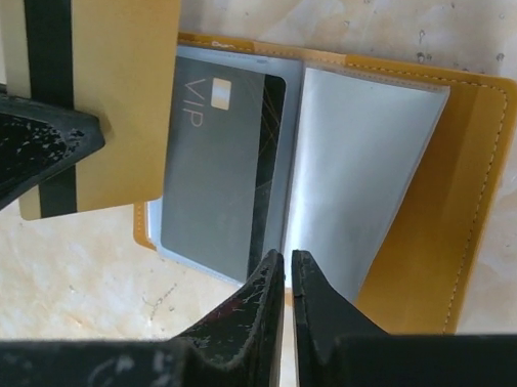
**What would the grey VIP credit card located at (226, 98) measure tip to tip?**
8.5 cm

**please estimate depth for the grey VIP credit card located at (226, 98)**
16.7 cm

